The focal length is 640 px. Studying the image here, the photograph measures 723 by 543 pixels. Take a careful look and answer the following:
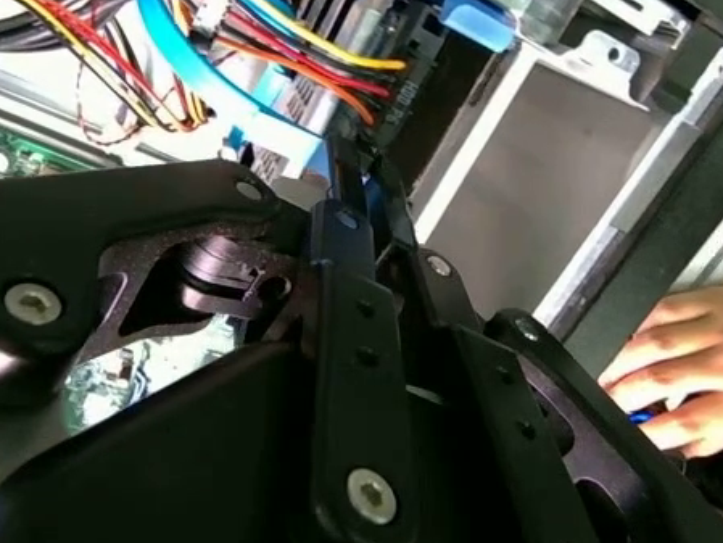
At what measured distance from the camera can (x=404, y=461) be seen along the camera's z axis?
0.239 feet

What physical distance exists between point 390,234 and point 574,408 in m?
0.048

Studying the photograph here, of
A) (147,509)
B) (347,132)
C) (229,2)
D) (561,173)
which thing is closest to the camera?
(147,509)

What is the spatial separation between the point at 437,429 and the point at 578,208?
14.4 cm

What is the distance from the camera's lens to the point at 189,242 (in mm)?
103

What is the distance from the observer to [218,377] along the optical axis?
3.13 inches

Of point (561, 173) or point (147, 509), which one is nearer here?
point (147, 509)

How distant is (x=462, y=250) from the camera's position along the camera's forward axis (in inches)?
10.93

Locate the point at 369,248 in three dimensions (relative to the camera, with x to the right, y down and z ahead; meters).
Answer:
(0.001, -0.004, 0.117)

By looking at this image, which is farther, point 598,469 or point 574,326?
point 574,326

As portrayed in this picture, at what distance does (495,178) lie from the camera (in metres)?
0.271

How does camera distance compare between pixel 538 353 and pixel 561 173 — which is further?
pixel 561 173

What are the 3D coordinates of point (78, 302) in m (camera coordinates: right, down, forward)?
(-0.032, 0.004, 0.071)

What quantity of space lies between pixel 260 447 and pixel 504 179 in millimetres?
211

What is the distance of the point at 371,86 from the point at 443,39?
0.074 feet

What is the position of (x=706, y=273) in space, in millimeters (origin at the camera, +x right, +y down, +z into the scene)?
(218, 0, 419)

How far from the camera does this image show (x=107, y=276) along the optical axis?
0.089 meters

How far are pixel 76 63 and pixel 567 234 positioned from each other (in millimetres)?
219

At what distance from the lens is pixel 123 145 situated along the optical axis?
0.283 m

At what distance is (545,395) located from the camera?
11.7cm

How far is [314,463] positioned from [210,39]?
0.352 feet

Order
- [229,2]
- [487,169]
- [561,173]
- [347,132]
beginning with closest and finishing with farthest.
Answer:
[229,2], [347,132], [561,173], [487,169]

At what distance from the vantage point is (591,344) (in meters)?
0.185
